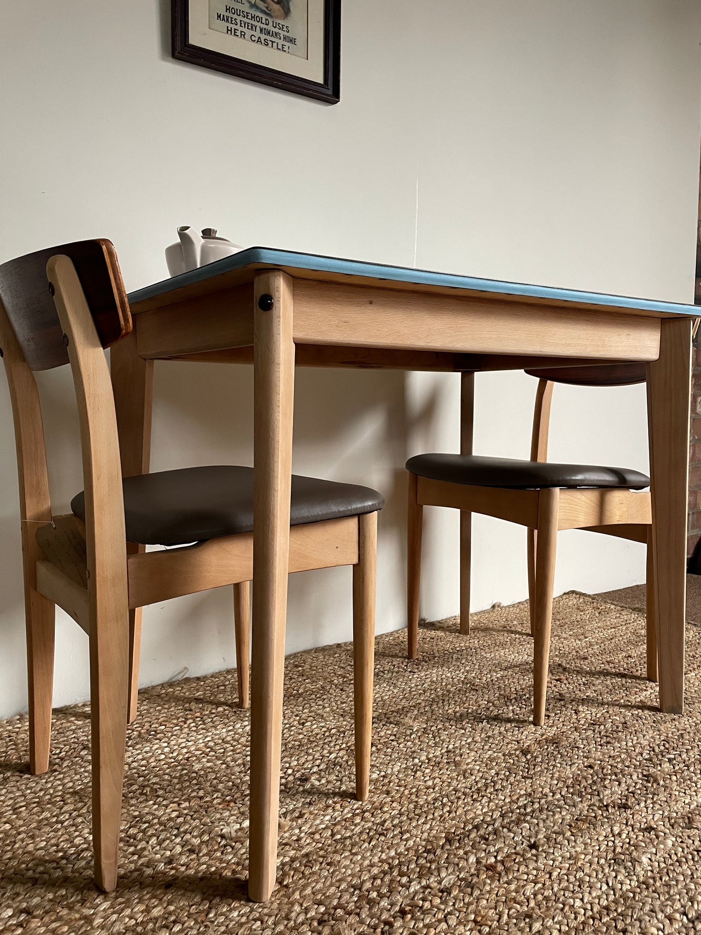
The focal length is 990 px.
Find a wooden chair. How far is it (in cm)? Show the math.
Pixel: (533, 510)
Opposite edges: (535, 723), (575, 369)
Size in pixels = √((575 - 535)² + (723 - 369)²) = 356 px
Real size ≈ 60.9 cm
Depth = focal length × real size / size in pixels = 990 × 60.9 / 356 = 169.4 cm
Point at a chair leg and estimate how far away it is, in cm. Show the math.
Pixel: (106, 732)
Opposite edges: (106, 598), (106, 889)
Size in pixels = 889 - 598 = 291 px
Real size ≈ 35.1 cm
Depth = focal length × real size / size in pixels = 990 × 35.1 / 291 = 119.4 cm
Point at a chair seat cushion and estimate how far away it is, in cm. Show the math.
Pixel: (222, 505)
Opposite edges: (71, 508), (382, 499)
Size in pixels = √((382 - 71)² + (508 - 499)²) = 311 px
Real size ≈ 41.5 cm
Depth = focal length × real size / size in pixels = 990 × 41.5 / 311 = 132.1 cm
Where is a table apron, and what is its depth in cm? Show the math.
Pixel: (466, 324)
Opposite edges: (295, 310), (657, 338)
Size in pixels = √((657 - 295)² + (338 - 310)²) = 363 px
Real size ≈ 49.8 cm
Depth = focal length × real size / size in pixels = 990 × 49.8 / 363 = 135.8 cm
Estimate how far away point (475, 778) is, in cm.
145.1
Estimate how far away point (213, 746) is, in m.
1.54
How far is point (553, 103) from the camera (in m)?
2.35
